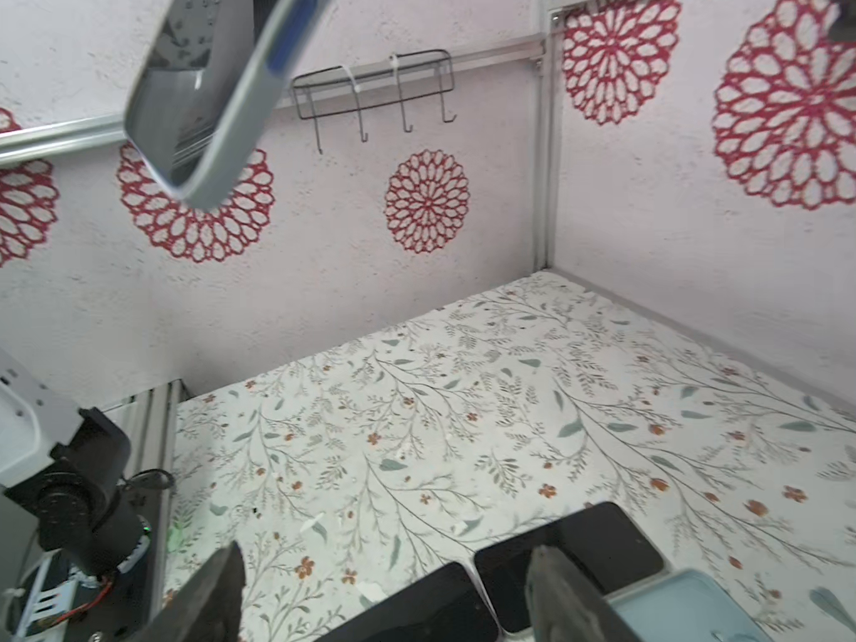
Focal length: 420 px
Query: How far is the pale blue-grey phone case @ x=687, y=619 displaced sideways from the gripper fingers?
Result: Right 0.228 m.
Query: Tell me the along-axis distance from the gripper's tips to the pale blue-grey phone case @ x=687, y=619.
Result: 0.128 m.
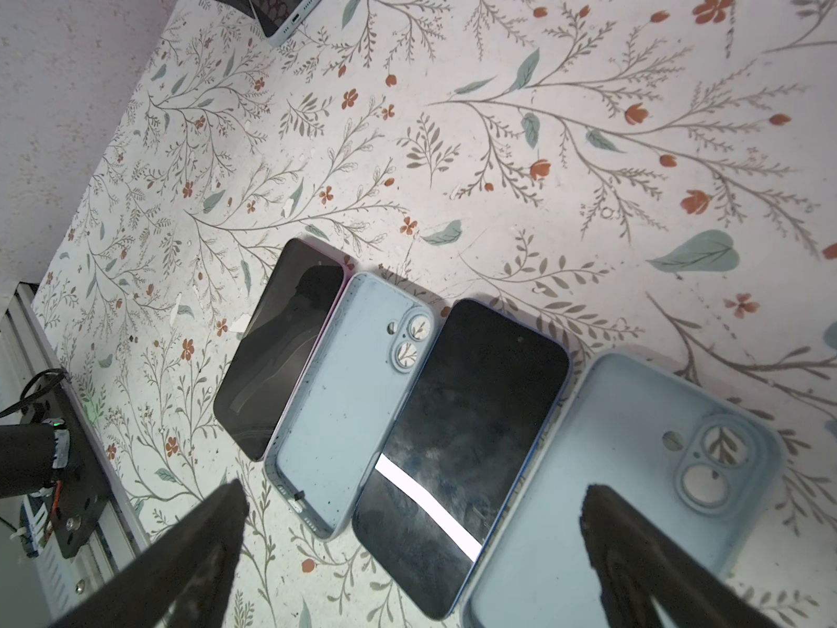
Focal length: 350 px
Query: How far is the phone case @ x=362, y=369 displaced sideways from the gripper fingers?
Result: Left 0.033 m.
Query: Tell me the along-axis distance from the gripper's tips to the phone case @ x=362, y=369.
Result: 0.126 m.
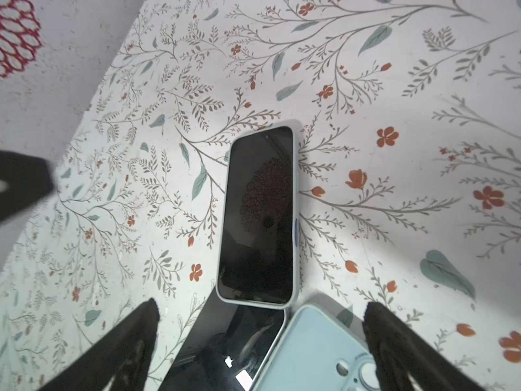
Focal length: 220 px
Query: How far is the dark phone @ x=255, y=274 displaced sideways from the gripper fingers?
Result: Left 0.005 m.
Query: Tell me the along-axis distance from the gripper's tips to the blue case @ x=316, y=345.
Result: 0.035 m.
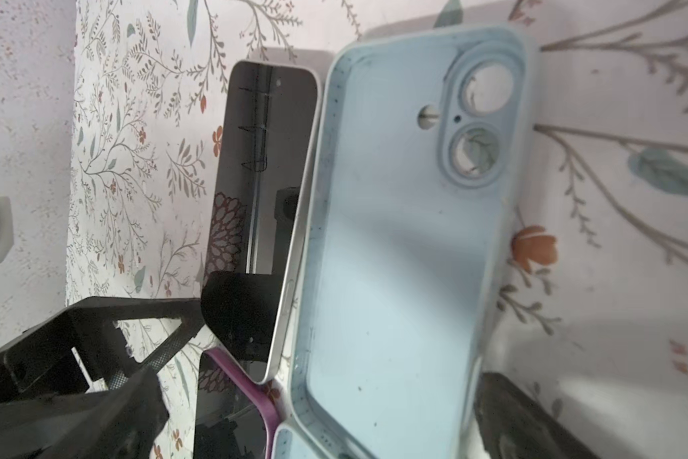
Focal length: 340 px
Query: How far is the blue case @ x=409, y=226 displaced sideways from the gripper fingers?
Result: Right 0.033 m.
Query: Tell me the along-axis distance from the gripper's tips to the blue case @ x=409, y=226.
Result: 0.042 m.
